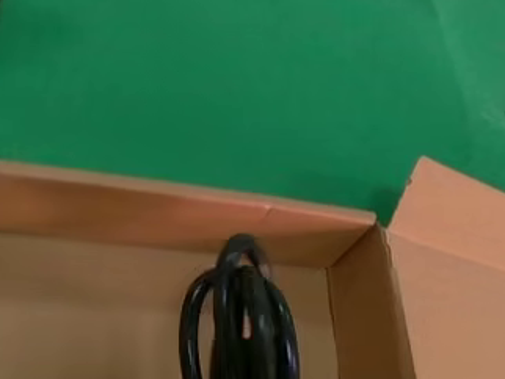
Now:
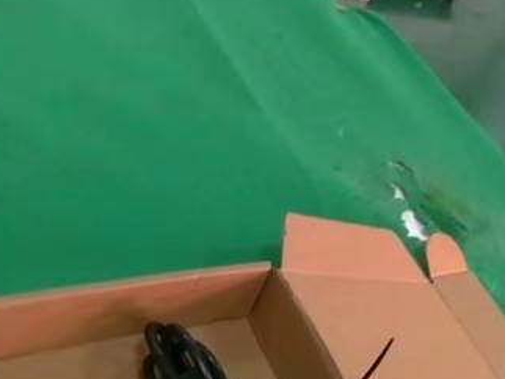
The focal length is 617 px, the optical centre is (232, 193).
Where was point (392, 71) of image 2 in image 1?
out of view
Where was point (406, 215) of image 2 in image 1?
out of view
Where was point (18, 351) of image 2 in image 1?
[30, 229]
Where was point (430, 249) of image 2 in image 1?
out of view
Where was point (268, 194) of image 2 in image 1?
[407, 123]
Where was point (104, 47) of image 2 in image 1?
out of view
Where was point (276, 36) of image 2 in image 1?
out of view
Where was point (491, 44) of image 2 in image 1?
out of view
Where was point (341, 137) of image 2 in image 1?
out of view
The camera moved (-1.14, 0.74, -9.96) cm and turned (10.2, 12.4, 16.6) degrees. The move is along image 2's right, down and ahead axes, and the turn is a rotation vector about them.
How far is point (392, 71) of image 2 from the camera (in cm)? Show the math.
Same point in image 1: out of view, so can't triangulate
Depth ≈ 75.8 cm
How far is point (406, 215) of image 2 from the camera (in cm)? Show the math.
Same point in image 1: out of view, so can't triangulate
Depth ≈ 56.2 cm
